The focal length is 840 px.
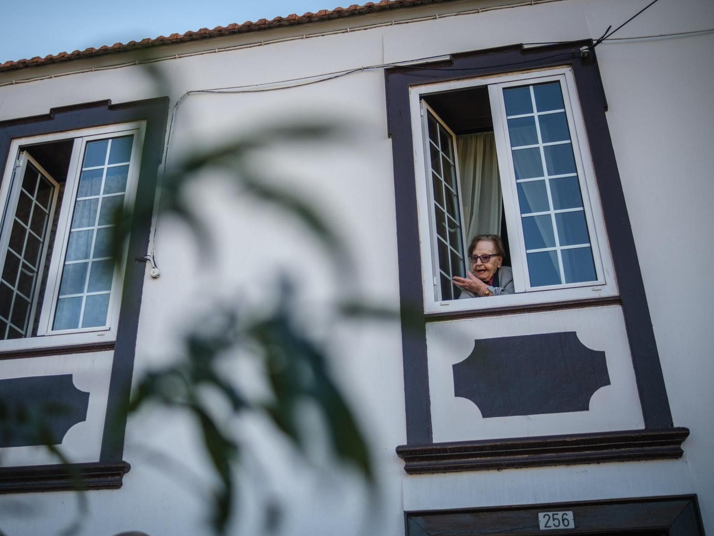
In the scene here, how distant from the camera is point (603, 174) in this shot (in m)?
5.46

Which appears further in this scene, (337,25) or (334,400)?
(337,25)

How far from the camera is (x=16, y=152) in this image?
6608 millimetres

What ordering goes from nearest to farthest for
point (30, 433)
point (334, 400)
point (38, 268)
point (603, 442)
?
point (334, 400)
point (603, 442)
point (30, 433)
point (38, 268)

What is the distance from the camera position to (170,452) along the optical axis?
514cm

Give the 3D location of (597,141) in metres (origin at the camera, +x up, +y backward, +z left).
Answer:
(0.84, -5.60, -1.58)

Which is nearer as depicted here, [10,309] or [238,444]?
[238,444]

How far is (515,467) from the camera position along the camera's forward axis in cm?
465

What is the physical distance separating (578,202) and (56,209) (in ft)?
13.4

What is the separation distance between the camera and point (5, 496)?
202 inches

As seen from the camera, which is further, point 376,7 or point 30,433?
point 376,7

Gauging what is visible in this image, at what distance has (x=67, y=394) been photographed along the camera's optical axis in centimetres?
542

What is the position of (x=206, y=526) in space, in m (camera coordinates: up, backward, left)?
(-1.50, -4.86, 0.88)

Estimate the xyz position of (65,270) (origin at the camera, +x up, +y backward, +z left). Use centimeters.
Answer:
(-2, -610, 213)

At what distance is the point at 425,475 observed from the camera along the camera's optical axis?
476 centimetres

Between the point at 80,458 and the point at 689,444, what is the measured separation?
3.57 m

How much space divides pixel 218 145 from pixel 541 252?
11.0ft

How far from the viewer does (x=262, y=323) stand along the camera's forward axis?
5.24 metres

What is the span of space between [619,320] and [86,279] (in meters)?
3.63

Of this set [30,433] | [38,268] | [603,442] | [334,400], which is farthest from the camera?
[38,268]

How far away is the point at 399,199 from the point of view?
5.66 meters

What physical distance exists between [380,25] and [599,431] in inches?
141

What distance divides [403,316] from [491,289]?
1.94ft
